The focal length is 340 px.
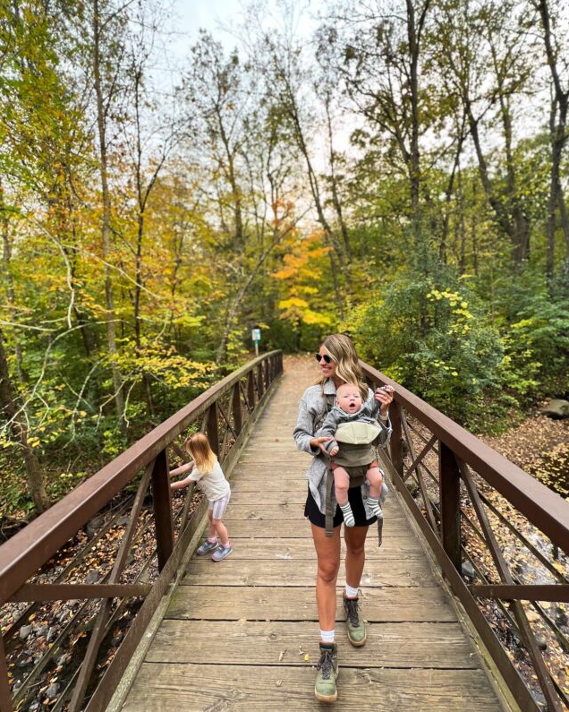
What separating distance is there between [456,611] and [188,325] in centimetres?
785

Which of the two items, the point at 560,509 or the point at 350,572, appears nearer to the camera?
the point at 560,509

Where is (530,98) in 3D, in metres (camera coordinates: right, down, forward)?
(7.48, -7.85, 10.28)

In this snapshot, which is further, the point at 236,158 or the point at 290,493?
the point at 236,158

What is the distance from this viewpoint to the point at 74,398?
297 inches

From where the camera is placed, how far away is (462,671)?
1.73 metres

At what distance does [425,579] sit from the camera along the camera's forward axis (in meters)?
2.34

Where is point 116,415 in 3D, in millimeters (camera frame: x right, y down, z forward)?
(-3677, 1291, 7399)

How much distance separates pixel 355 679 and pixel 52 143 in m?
7.00

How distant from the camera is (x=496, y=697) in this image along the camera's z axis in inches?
63.3

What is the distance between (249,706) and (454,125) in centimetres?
1283

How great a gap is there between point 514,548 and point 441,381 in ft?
10.0

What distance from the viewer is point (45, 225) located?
18.5 ft

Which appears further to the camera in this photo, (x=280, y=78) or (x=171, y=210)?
(x=280, y=78)

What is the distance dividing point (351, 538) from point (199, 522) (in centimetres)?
179

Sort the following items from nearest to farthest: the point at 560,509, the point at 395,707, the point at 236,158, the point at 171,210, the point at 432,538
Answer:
the point at 560,509, the point at 395,707, the point at 432,538, the point at 171,210, the point at 236,158

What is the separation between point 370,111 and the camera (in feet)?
31.6

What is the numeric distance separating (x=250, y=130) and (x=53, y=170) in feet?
31.6

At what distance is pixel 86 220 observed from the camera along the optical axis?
6085mm

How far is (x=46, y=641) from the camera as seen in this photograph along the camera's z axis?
3684 millimetres

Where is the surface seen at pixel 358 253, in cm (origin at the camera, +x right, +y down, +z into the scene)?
(385, -538, 1763)

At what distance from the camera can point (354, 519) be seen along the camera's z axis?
1714 mm

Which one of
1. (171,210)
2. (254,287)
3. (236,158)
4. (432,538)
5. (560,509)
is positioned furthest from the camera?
(254,287)
